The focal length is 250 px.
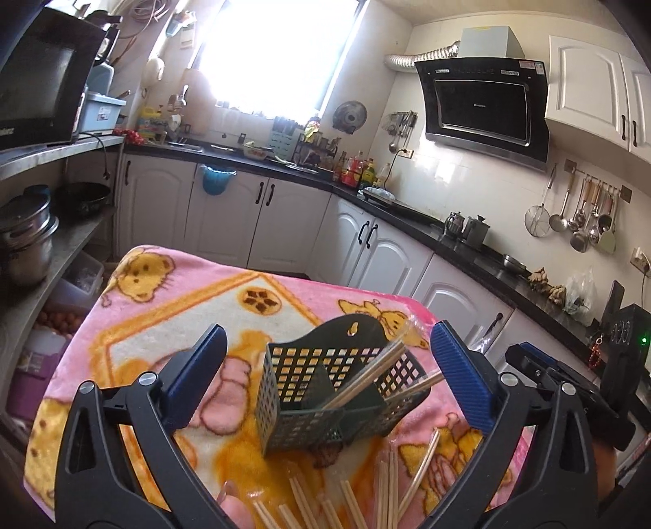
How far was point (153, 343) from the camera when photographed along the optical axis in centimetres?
28.9

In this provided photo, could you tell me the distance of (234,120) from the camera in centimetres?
154.2

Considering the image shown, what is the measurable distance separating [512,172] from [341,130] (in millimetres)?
1371

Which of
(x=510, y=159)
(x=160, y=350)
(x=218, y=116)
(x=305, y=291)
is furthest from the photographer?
(x=218, y=116)

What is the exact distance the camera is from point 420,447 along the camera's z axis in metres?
0.265

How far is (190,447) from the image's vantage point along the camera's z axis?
0.183m

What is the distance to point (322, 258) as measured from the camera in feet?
5.211

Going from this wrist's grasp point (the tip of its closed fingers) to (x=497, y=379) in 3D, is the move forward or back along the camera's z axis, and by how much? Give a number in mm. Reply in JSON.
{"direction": "back", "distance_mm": 65}

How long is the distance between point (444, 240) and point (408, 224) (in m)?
0.179

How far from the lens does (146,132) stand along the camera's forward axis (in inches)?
45.46

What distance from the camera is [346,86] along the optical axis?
1.740m

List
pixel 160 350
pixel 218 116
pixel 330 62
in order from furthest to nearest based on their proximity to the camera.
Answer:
pixel 330 62
pixel 218 116
pixel 160 350

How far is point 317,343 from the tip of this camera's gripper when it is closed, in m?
0.128

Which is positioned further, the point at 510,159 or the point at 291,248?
the point at 291,248

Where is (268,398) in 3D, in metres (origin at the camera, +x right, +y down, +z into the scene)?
(-0.053, 0.130, 0.205)

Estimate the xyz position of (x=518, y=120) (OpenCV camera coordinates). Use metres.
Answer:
(0.997, -0.717, 0.853)

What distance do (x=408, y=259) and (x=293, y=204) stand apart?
76.7 cm

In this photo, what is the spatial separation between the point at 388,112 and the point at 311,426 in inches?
92.18

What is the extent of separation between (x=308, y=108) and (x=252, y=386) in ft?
6.716

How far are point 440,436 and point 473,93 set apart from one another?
156.2 centimetres

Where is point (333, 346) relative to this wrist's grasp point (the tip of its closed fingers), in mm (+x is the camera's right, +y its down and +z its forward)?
(10, 58, 127)

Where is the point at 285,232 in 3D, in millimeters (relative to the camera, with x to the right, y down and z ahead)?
(-241, -168, 1531)

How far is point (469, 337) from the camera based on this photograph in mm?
739

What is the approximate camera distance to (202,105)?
1.343 m

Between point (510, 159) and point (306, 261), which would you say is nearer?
point (510, 159)

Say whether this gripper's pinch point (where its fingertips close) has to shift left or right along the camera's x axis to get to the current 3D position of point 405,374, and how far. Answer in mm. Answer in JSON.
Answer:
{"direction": "right", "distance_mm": 100}

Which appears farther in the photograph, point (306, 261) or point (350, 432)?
point (306, 261)
